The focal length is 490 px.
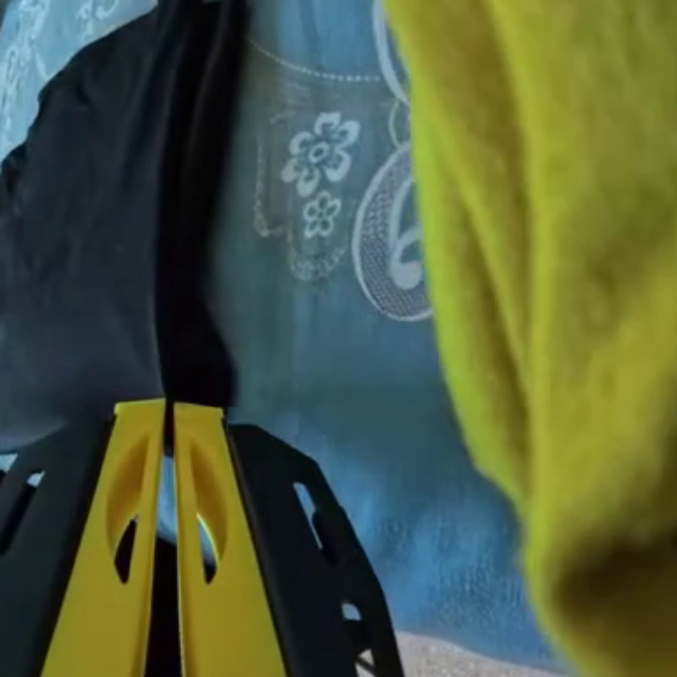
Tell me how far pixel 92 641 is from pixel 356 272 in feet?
0.567

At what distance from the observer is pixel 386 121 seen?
8.44 inches

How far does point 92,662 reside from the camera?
0.051 m

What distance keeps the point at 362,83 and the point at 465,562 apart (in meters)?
0.206

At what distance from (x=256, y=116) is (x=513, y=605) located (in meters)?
0.264

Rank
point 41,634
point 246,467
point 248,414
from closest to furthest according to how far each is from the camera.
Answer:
point 41,634 < point 246,467 < point 248,414

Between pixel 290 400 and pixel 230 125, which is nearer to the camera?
pixel 290 400

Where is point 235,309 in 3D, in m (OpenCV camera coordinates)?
(-0.051, -0.015, 0.247)

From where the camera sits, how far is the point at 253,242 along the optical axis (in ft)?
0.818

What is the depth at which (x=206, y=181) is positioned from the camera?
276mm

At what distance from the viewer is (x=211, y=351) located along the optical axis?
0.244 metres

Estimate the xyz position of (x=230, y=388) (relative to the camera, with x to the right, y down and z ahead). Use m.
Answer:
(-0.052, 0.024, 0.236)

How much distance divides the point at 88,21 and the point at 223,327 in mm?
527

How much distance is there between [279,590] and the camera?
7.1 centimetres

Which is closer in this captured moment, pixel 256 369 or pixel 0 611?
pixel 0 611

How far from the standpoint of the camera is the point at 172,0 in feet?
1.004

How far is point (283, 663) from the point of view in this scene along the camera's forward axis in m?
0.060

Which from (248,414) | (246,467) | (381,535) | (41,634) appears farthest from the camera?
(248,414)

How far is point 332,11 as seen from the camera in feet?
0.807

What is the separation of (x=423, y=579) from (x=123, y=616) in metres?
0.128

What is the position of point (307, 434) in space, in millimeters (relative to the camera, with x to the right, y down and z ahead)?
(-12, 39, 203)

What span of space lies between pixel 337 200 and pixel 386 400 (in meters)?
0.093

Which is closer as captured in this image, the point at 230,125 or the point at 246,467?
the point at 246,467
